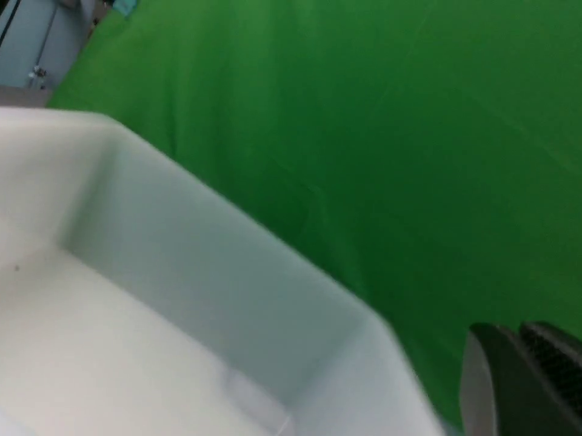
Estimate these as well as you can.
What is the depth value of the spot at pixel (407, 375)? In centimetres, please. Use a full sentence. In this image, the depth of the spot at pixel (407, 375) is roughly 49.6 centimetres.
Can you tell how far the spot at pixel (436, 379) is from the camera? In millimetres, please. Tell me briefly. The spot at pixel (436, 379) sits 708 millimetres from the camera.
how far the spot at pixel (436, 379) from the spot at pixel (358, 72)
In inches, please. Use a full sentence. A string stretched from the spot at pixel (436, 379) to the spot at pixel (358, 72) would measure 15.8 inches.
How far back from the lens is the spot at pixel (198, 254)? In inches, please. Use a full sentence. The spot at pixel (198, 254) lies at roughly 24.0 inches from the camera.
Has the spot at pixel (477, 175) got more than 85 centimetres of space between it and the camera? no
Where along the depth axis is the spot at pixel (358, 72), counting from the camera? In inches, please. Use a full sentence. The distance from the camera to the spot at pixel (358, 72) is 25.3 inches.
